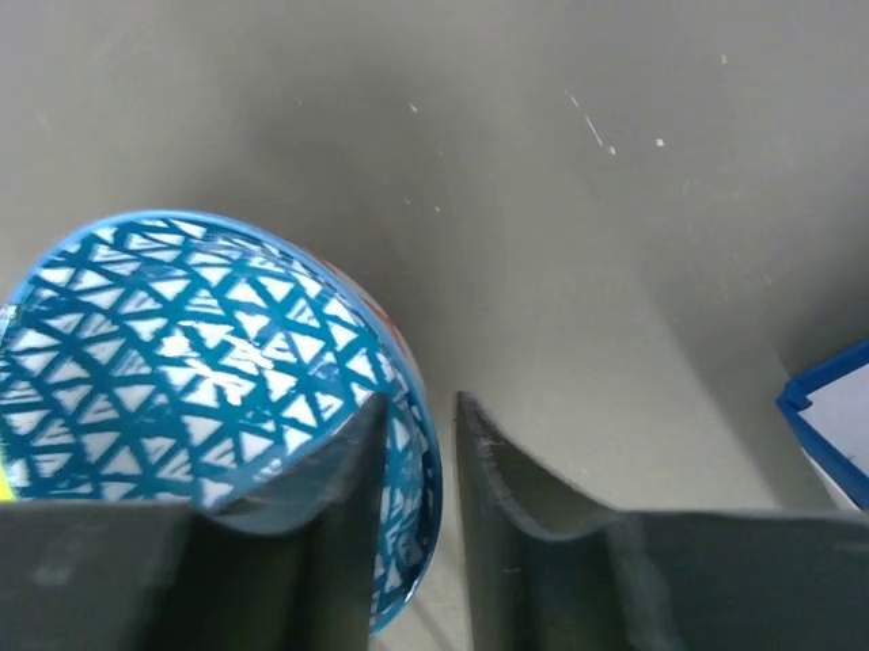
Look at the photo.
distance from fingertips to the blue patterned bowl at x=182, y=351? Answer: 7.0 centimetres
